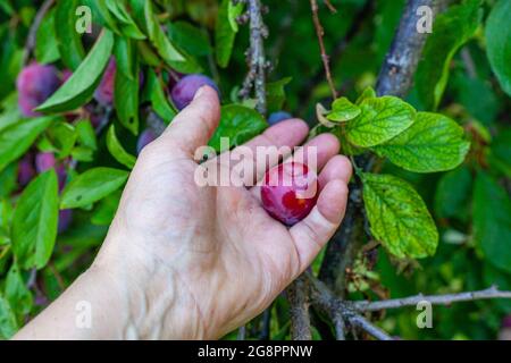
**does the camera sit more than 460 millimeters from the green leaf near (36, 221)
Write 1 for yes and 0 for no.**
1

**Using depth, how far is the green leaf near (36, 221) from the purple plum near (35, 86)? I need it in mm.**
123

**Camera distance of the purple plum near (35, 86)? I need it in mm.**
792

